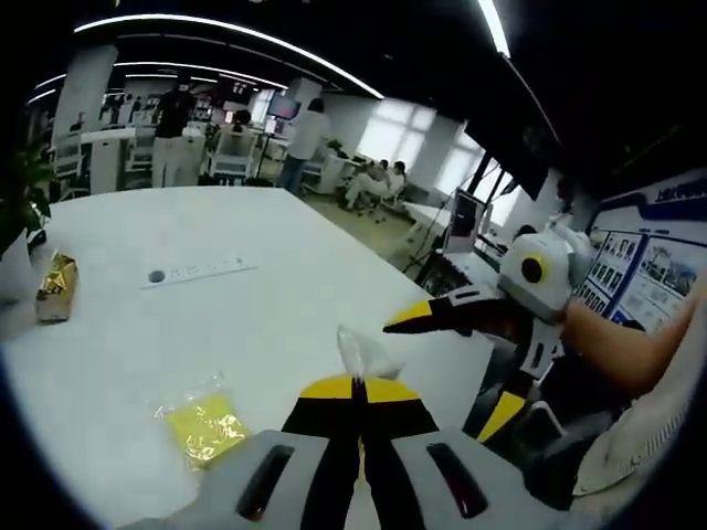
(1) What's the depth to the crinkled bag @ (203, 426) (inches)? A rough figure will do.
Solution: Around 7 inches.
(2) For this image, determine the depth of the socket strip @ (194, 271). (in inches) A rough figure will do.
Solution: Around 17 inches.
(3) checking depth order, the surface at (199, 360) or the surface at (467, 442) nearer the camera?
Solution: The surface at (467, 442).
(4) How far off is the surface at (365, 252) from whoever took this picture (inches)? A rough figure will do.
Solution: Around 33 inches.
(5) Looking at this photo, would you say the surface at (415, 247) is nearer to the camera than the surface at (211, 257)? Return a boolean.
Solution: False
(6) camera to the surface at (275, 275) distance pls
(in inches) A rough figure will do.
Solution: Around 21 inches.
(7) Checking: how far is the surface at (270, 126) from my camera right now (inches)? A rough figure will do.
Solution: Around 120 inches.
